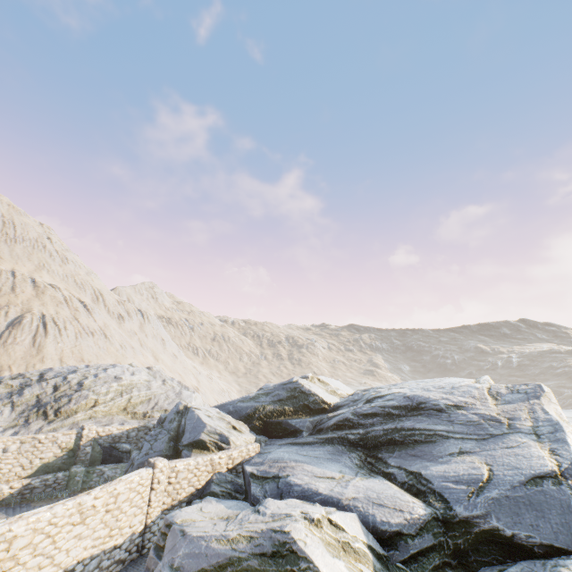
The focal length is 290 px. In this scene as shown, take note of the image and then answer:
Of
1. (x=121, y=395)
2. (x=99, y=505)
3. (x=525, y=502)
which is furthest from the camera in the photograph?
(x=121, y=395)

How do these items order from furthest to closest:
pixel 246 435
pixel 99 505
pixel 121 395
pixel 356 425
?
pixel 121 395 → pixel 246 435 → pixel 356 425 → pixel 99 505

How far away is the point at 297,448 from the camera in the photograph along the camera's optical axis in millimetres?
16219

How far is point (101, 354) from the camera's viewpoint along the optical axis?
54.5 meters

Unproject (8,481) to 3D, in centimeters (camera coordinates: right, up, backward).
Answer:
(-1478, -1040, -1523)

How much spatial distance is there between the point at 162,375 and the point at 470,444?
28.9 m

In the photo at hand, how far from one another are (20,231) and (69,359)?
160ft

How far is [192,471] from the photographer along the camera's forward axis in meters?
13.4

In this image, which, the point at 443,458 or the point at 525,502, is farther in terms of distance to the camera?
the point at 443,458

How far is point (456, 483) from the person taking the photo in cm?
989

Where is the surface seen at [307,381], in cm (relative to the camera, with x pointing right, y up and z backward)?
(166, -754, -2266)

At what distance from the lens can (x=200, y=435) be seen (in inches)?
627

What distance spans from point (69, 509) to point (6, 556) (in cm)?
157

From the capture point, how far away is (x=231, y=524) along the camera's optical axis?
333 inches

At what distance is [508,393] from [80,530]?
19192 mm

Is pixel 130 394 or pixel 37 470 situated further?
pixel 130 394

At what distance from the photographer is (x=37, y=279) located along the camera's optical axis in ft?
201

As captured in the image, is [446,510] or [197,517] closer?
[446,510]

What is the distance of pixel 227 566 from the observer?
6.93 metres

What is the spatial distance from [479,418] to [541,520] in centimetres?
497

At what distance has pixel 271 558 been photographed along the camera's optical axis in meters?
7.01

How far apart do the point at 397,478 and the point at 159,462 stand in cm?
994

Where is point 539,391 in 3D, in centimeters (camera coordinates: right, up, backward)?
(1239, -518, -1398)
